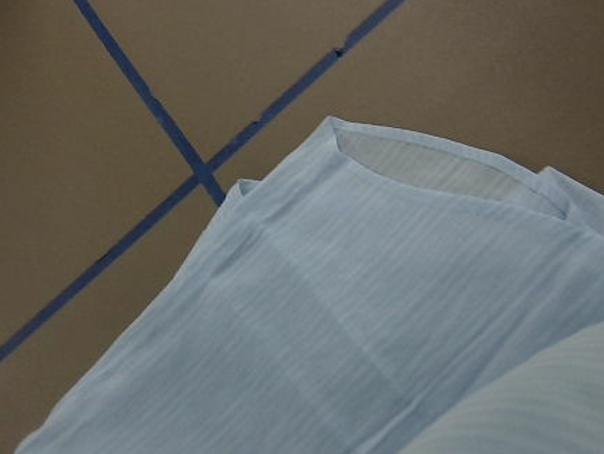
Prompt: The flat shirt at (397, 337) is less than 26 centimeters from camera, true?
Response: No.

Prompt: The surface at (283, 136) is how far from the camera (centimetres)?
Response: ~44.1 centimeters.

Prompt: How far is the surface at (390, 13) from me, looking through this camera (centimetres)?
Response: ~43.5 centimeters.

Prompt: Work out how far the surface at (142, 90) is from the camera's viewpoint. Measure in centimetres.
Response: ~50.1 centimeters.

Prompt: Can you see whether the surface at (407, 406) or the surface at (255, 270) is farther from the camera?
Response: The surface at (255, 270).

